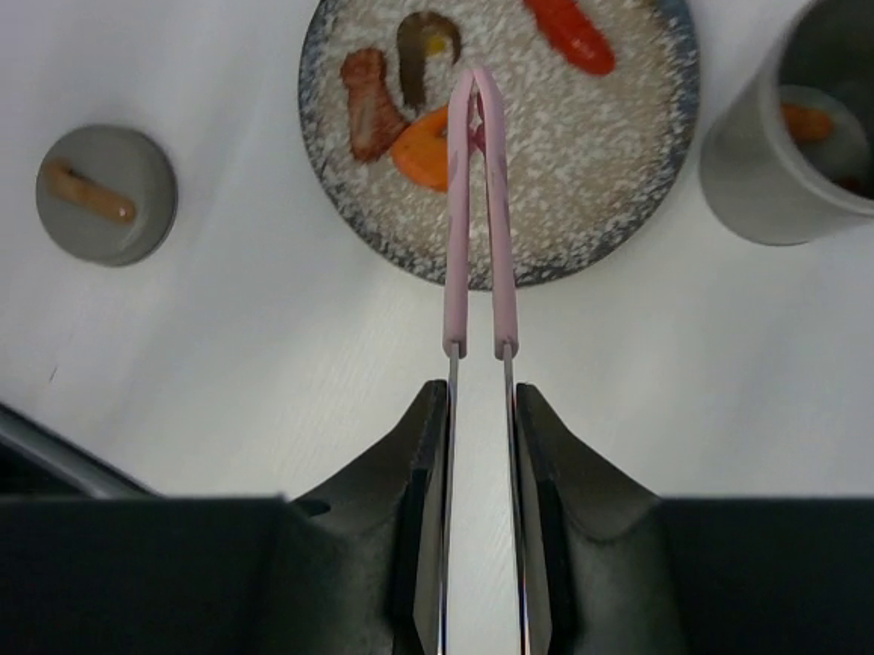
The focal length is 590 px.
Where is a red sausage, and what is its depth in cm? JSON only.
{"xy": [571, 33], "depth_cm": 37.5}
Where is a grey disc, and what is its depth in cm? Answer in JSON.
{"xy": [112, 157], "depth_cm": 43.7}
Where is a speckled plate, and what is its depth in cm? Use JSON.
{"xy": [595, 144], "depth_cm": 39.8}
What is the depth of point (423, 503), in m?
0.076
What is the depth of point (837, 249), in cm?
38.2
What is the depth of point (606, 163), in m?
0.397
